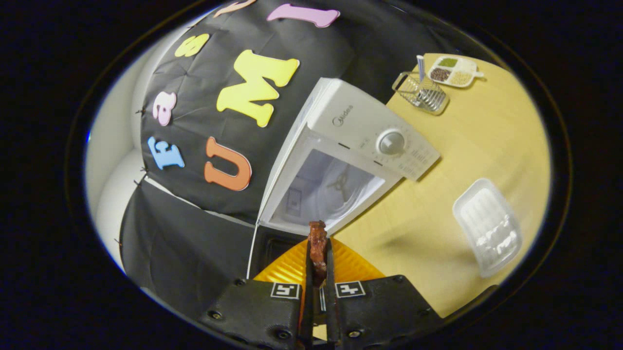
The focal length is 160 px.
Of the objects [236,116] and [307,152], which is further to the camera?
[236,116]

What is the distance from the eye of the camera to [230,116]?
58.8cm

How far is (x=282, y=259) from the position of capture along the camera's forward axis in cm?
9.8

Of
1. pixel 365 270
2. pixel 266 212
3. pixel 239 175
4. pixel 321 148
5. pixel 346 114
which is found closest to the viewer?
pixel 365 270

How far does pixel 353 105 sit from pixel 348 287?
185 mm

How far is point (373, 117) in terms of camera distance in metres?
0.16

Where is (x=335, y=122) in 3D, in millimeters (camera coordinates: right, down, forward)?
(25, -74, 170)

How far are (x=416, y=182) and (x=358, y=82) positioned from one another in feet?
1.56

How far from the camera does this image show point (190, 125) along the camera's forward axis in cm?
56.8

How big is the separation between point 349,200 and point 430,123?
302 mm

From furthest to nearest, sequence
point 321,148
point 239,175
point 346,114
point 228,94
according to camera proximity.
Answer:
point 239,175 → point 228,94 → point 321,148 → point 346,114

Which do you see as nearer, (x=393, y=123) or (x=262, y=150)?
(x=393, y=123)

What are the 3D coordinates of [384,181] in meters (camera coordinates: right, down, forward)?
(0.147, 0.007, 0.299)

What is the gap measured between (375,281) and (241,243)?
875mm

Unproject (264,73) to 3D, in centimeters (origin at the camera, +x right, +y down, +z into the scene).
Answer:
(-19.8, -47.7, 46.7)

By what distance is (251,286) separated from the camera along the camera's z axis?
5.8 cm

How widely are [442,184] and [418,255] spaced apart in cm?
14.8

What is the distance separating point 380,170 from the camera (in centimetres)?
27.1

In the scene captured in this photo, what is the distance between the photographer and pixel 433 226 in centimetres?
19.3

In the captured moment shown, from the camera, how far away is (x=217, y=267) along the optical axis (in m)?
0.71

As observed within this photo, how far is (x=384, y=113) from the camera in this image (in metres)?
0.16

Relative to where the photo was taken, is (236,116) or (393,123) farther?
(236,116)

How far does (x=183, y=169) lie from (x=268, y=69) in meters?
0.79
